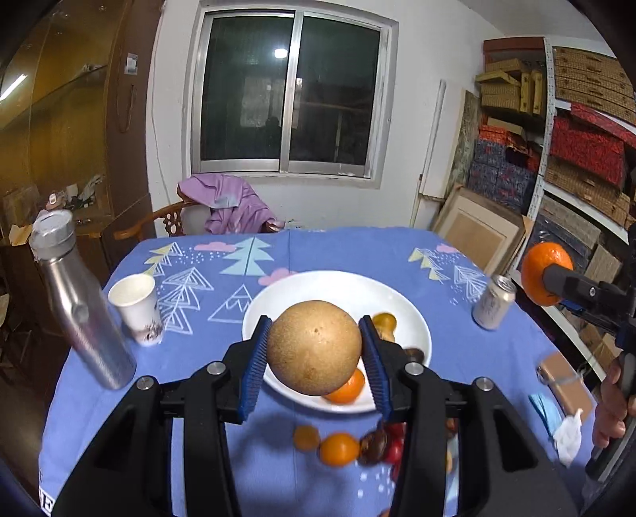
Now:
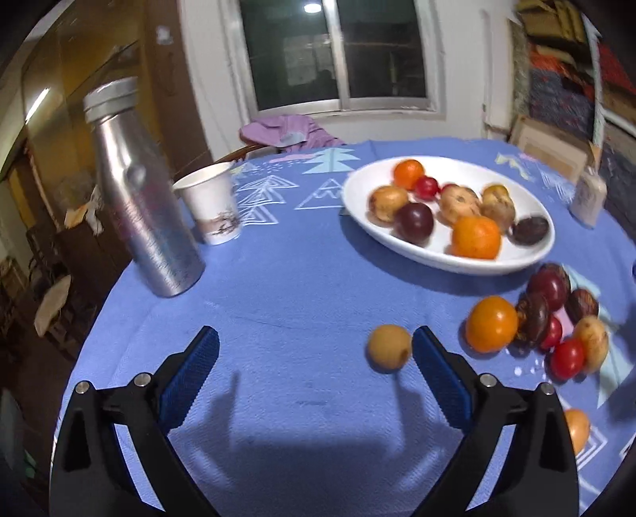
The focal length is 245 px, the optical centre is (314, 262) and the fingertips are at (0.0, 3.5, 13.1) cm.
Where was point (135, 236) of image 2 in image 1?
[84, 351]
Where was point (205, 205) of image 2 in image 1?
[135, 320]
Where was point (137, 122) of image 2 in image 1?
[79, 260]
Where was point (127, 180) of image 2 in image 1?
[75, 314]
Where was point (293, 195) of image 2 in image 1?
[208, 300]
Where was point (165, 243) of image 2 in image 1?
[107, 357]
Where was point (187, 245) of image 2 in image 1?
[123, 355]
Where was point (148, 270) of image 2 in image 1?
[95, 371]
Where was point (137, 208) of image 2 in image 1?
[84, 334]
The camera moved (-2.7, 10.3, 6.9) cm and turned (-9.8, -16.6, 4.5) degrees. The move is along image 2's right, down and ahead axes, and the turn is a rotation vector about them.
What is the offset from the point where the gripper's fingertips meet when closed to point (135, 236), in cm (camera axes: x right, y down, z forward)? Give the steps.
Same point in image 1: (84, 351)
Lens distortion: too large to triangulate
Estimated depth ≈ 17.4 cm
Right of the camera ≈ -15.8 cm
Down from the camera ≈ -2.3 cm
From the fingertips = (right, down, depth) − fingertips = (-15.8, -2.3, 17.4) − (0.0, 3.5, 13.1) = (-15.8, -5.8, 4.3) cm
Between the fingers? no
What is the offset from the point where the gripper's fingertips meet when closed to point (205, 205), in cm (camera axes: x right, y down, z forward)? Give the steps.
Same point in image 1: (135, 320)
Lens distortion: too large to triangulate
Estimated depth ≈ 24.4 cm
Right of the camera ≈ -11.9 cm
Down from the camera ≈ -6.1 cm
From the fingertips = (right, down, depth) − fingertips = (-11.9, -6.1, 24.4) − (0.0, 3.5, 13.1) = (-11.9, -9.6, 11.3) cm
Between the fingers? no
